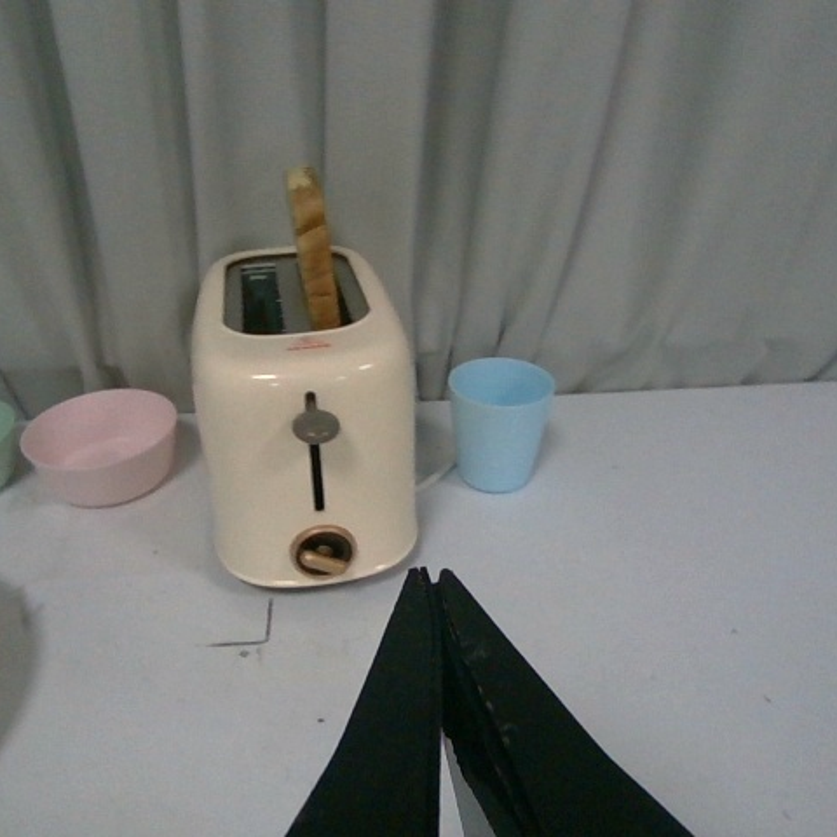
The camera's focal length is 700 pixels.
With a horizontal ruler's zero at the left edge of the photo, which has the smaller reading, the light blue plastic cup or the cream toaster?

the cream toaster

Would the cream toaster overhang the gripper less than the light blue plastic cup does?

no

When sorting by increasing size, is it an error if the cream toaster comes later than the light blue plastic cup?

no

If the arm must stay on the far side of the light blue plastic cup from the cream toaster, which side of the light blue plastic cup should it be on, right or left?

right

